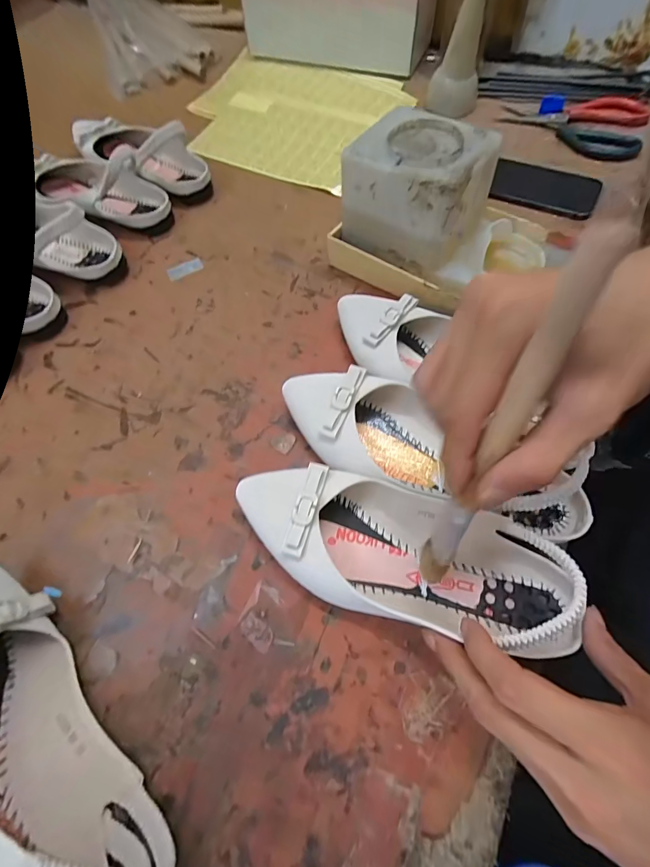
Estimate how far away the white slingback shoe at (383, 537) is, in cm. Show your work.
Edges: (236, 501), (586, 601)
Actual span parallel to the image plane ~ 25.2 cm
Span in the image = sqrt((586 - 236)**2 + (601 - 501)**2) = 364 px
Focal length ~ 400 px
Depth = focal length * actual span / span in the image = 400 * 25.2 / 364 = 27.7 cm
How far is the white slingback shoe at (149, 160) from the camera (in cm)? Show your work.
Edges: (72, 123), (211, 186)
Actual span parallel to the image plane ~ 20.0 cm
Span in the image = sqrt((211 - 72)**2 + (186 - 123)**2) = 153 px
Depth = focal length * actual span / span in the image = 400 * 20.0 / 153 = 52.3 cm
